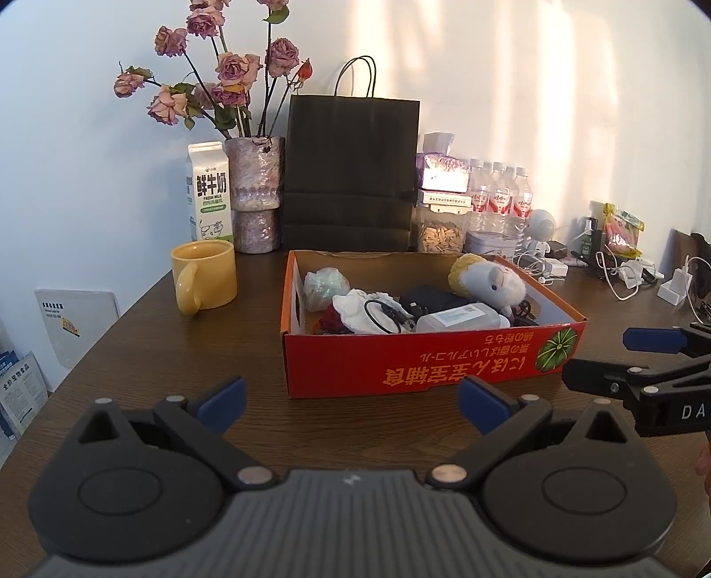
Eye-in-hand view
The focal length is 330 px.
How far away does the black paper bag sit from the point where this was shot (meters)? No need to be exact. Use a full sentence. Not visible? Then just say null. The black paper bag has a depth from the camera of 0.61 metres.
Give a pixel on a red cardboard box, and its distance along the optical axis in meters. Not visible? Then just say null. column 413, row 362, 0.29 metres
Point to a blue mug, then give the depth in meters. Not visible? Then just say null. null
